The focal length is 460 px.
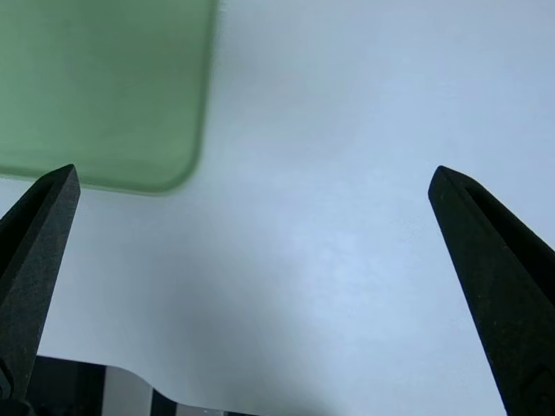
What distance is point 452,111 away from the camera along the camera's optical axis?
0.346 meters

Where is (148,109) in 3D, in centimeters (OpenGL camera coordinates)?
(-9.4, 7.2, -32.5)

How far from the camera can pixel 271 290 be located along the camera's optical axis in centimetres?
35.4

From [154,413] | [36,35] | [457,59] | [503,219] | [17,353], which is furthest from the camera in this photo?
[154,413]

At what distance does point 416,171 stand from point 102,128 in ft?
0.758

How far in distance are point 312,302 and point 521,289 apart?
277 mm

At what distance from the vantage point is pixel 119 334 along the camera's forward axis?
13.76 inches

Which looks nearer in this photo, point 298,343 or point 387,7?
point 387,7

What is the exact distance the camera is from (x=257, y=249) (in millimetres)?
348

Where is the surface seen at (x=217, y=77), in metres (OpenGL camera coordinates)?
(-0.044, 0.094, -0.328)

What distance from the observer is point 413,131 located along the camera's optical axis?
34.5 centimetres

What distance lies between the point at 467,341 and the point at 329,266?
120 mm

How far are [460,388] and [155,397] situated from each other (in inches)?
9.31

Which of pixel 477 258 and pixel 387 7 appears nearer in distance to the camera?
pixel 477 258

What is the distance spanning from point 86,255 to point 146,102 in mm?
126

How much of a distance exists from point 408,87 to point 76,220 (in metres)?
0.262

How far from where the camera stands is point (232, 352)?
1.176 feet

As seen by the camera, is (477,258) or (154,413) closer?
(477,258)

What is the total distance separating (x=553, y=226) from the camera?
0.363m

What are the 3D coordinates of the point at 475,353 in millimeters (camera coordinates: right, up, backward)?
(147, -110, -373)

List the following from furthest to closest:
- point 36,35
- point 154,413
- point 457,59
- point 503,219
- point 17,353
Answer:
point 154,413, point 457,59, point 36,35, point 503,219, point 17,353

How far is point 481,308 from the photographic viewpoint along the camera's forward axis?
101 millimetres

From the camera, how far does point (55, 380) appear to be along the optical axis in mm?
354
